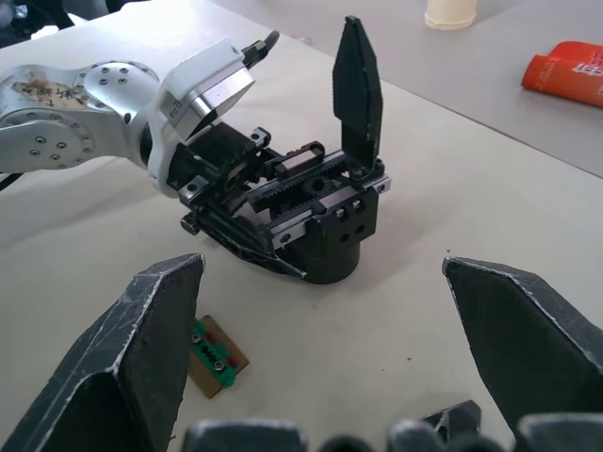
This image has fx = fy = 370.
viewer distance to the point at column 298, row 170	0.199 metres
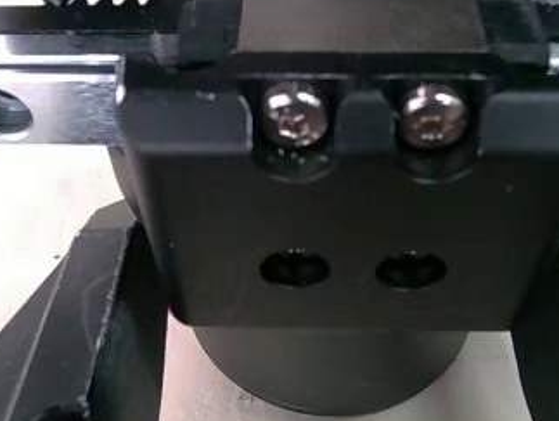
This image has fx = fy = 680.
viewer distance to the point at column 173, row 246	0.064 metres
